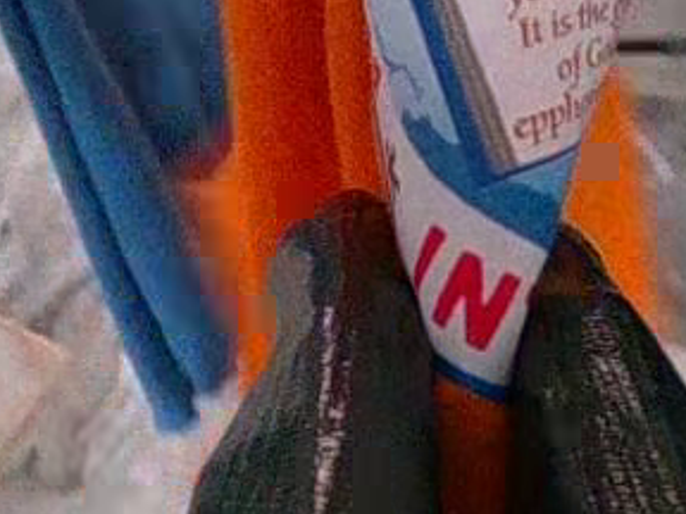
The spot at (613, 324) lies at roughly 67 millimetres from the camera.
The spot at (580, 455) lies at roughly 62 millimetres from the camera.
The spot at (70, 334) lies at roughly 926 millimetres from the camera.
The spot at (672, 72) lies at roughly 1010 millimetres from the camera.
